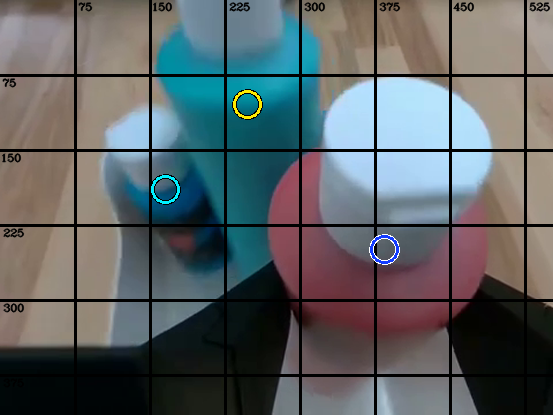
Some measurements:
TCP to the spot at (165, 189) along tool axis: 5 centimeters.
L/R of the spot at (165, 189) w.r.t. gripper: Left.
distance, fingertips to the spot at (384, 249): 5 centimeters.
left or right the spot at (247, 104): Left.
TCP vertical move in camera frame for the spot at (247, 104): Up.
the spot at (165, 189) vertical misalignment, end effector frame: Up: 1 centimeter.
